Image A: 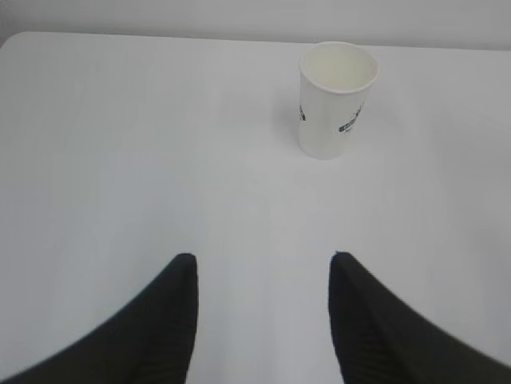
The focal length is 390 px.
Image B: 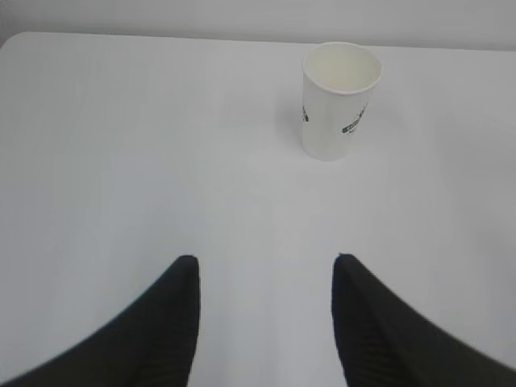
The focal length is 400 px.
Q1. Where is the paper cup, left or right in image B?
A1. Right

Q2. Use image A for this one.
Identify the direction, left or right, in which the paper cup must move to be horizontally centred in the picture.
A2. Left

